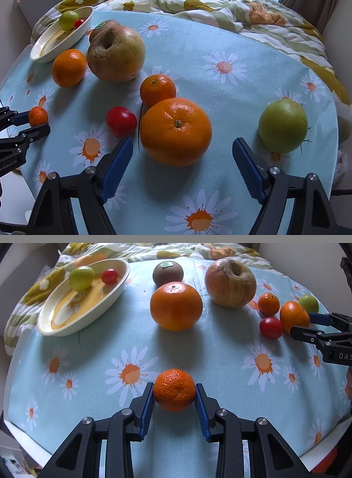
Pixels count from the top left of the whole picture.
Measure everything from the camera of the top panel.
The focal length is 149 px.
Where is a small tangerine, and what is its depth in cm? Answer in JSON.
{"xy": [157, 90], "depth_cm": 13.9}
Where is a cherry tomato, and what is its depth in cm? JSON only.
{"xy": [121, 122], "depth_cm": 12.9}
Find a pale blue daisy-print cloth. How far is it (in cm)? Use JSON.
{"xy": [230, 104], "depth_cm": 16.1}
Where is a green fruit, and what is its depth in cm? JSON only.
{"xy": [283, 126], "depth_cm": 10.6}
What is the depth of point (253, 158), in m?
0.081
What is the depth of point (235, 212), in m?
0.103
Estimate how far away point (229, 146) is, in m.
0.138
